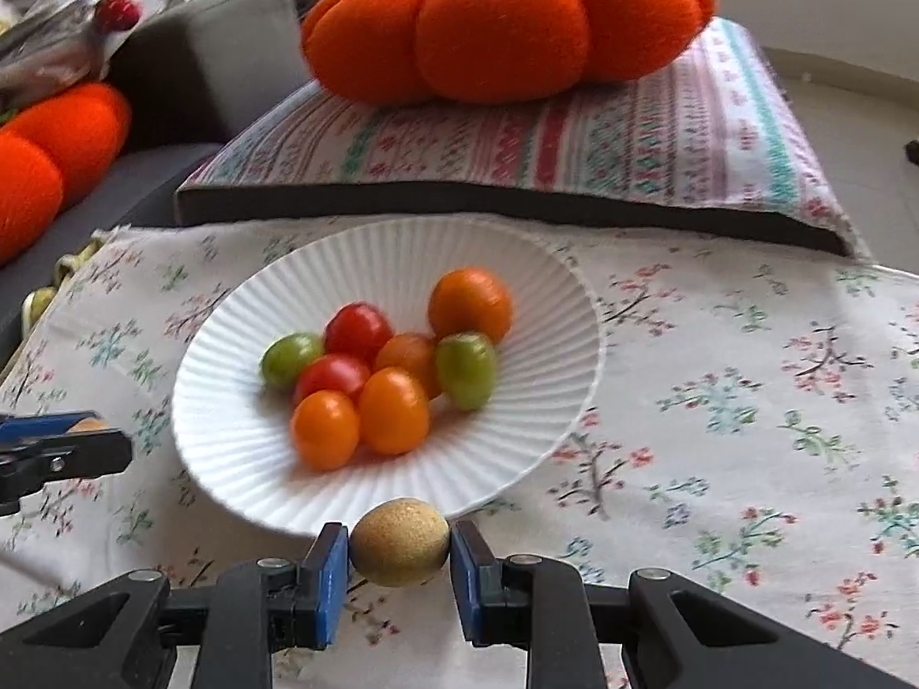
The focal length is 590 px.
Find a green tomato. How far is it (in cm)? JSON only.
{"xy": [466, 360], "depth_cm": 25.9}
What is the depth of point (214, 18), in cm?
53.8
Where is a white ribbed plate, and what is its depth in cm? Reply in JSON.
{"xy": [229, 424], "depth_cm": 28.0}
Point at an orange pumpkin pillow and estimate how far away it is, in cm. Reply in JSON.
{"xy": [488, 21], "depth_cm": 32.4}
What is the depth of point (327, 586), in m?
0.102
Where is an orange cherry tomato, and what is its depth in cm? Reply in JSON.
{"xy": [391, 402], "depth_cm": 25.4}
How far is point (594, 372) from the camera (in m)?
0.239
